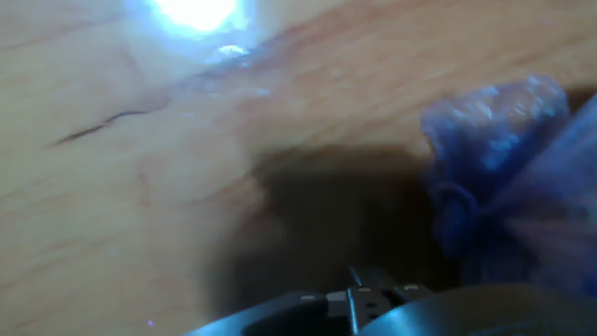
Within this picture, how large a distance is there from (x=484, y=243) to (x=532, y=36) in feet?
0.450

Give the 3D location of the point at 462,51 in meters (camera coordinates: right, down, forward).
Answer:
(0.102, -0.073, 0.339)

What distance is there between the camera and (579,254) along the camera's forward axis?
0.246 m

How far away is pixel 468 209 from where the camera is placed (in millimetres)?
299

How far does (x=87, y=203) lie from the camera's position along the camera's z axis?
0.327 m

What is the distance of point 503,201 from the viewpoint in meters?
0.303

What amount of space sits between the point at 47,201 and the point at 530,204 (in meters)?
0.275

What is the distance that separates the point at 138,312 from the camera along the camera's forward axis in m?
0.344

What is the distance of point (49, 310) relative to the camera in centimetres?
33.6

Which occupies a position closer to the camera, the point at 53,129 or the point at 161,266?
the point at 53,129

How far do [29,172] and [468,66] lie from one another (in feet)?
0.910

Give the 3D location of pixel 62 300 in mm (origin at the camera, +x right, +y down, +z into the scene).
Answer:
(-148, 83, 336)

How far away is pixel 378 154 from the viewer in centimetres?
34.5

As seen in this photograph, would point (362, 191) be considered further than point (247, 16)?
Yes

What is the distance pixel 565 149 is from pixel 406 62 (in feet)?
0.342

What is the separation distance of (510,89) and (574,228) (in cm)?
10.8

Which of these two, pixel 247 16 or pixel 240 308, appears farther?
pixel 240 308

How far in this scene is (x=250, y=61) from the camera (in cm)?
32.4

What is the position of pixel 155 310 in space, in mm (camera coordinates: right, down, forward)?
(-92, 91, 345)

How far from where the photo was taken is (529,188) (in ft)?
0.950

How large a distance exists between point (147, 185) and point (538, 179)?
222mm
